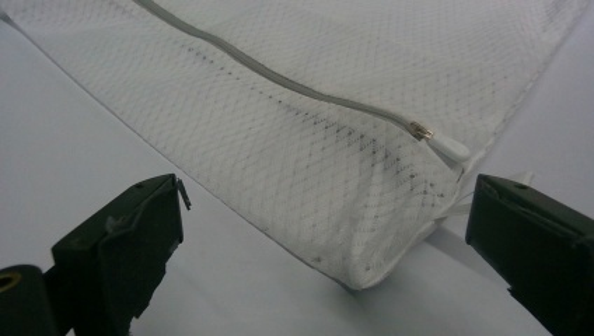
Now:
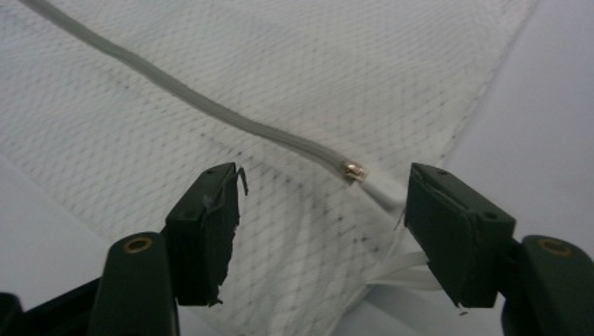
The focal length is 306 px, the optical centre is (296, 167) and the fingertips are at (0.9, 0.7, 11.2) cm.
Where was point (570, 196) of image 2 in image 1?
out of view
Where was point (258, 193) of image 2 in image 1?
[334, 145]
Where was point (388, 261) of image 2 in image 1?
[452, 206]
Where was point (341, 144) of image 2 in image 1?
[407, 113]
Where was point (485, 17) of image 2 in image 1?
[528, 32]
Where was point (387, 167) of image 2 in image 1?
[448, 133]
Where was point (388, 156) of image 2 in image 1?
[448, 126]
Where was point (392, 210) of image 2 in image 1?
[455, 166]
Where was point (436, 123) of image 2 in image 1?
[489, 107]
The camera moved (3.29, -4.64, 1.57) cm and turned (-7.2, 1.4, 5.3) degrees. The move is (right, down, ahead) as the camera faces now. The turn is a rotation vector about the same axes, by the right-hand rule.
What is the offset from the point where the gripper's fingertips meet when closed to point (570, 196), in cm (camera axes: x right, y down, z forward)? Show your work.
Same point in image 1: out of view, so can't triangulate
Depth by eye ≈ 15.1 cm
Right of the camera ≈ 13.7 cm
Down from the camera ≈ 1.5 cm
Offset = (right, down, depth) − fingertips = (13.7, 1.5, 15.1) − (0.9, 0.7, 11.2) = (12.8, 0.8, 3.9) cm
Would closing now pinch that exact spot? no
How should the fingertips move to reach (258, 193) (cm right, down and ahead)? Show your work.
Same point in image 1: (334, 145)
Lens distortion: small
Corrected for the turn = (334, 145) rotated by (7.2, -1.4, -5.3) degrees = (323, 103)
Disparity in y = 103 − 193 = -90 px
Pixels from centre = 103 − 167 = -64 px
Depth = (focal length × move down − pixels from centre × move ahead) / disparity = (306 × (-4.64) − (-64) × 1.57) / (-90) = (-1419.84 − (-100.48)) / (-90) = -1319.36 / (-90) = 14.7 cm
Right of the camera = (x − centre x) × depth / focal length = (258 − 296) × 14.7 / 306 = -1.8 cm
Down from the camera = (y − centre y) × depth / focal length = (193 − 167) × 14.7 / 306 = 1.2 cm
Offset = (right, down, depth) − fingertips = (-1.8, 1.2, 14.7) − (0.9, 0.7, 11.2) = (-2.7, 0.5, 3.5) cm
Would closing now pinch that exact spot? no
